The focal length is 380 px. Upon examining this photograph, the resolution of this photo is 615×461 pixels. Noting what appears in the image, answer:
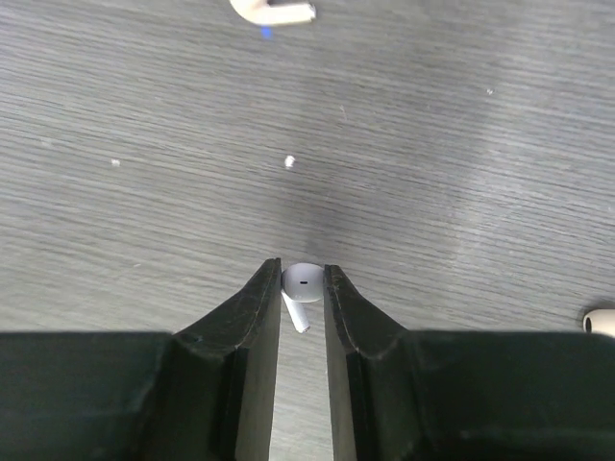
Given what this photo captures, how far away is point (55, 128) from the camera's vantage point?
0.17m

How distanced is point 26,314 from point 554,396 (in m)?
0.24

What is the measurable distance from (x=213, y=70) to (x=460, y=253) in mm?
128

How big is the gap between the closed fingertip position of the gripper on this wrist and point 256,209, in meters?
0.04

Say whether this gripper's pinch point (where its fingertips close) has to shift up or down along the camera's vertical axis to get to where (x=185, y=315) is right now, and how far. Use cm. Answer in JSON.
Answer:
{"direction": "down", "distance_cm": 2.5}

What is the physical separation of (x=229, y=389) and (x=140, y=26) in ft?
0.50

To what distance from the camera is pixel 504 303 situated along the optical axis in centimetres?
16.2

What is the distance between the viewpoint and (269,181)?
0.16 metres

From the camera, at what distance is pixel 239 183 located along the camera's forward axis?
0.17m

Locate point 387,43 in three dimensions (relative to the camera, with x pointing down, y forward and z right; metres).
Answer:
(-0.071, 0.142, 0.030)

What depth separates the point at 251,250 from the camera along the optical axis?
0.17 meters

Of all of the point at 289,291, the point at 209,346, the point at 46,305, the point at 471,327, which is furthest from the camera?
the point at 46,305

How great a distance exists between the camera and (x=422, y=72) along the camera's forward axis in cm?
14.3

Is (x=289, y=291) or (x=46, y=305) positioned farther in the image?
(x=46, y=305)

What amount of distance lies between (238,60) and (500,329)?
0.16 m

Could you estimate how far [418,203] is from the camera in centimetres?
15.6

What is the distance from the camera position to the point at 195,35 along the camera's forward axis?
5.94 inches

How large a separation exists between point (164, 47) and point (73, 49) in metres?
0.04

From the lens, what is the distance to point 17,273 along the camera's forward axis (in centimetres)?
19.4

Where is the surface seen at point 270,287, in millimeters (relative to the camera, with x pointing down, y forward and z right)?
(18, 118, -12)

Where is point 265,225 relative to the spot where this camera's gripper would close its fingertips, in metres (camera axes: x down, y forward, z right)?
(-0.020, 0.019, -0.016)

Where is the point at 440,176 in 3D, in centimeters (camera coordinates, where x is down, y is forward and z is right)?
(-2.2, 15.2, 5.3)

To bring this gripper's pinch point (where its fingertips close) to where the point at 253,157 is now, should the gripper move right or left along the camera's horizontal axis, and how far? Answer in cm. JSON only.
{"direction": "left", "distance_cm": 2.1}

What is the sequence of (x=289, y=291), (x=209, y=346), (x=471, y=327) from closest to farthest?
(x=209, y=346) → (x=289, y=291) → (x=471, y=327)

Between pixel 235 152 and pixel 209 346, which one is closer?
pixel 209 346

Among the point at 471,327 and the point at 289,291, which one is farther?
the point at 471,327

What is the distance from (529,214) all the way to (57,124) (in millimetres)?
209
